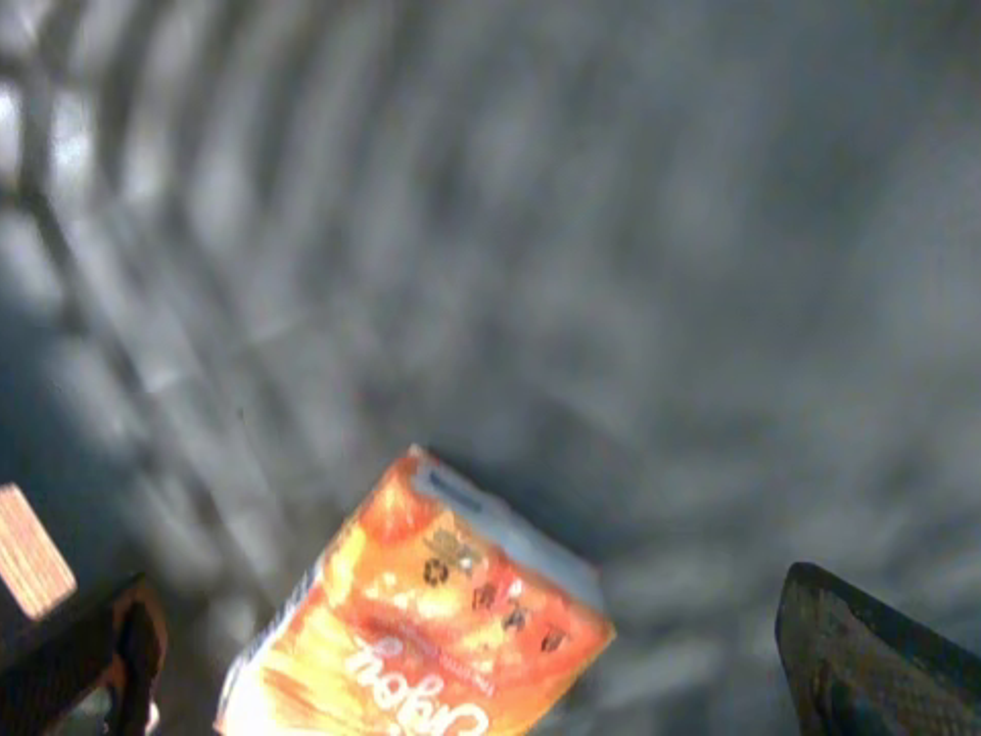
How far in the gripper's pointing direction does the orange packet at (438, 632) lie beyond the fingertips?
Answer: 1.8 cm
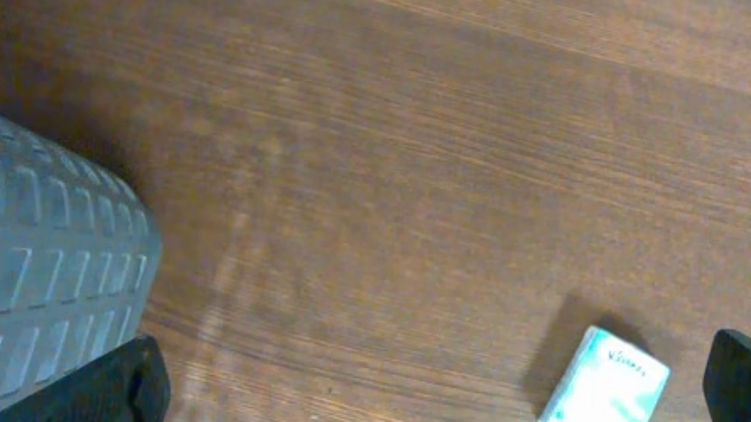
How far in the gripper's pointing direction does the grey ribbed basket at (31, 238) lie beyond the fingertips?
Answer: 11.7 cm
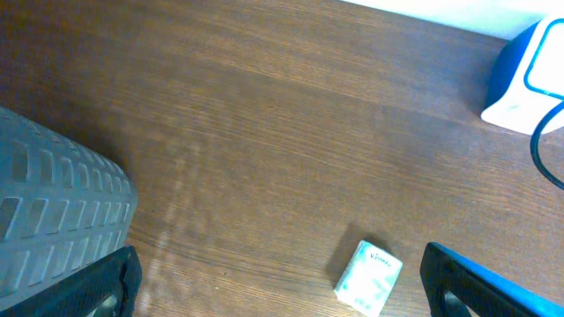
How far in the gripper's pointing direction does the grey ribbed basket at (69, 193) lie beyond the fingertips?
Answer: 11.8 cm
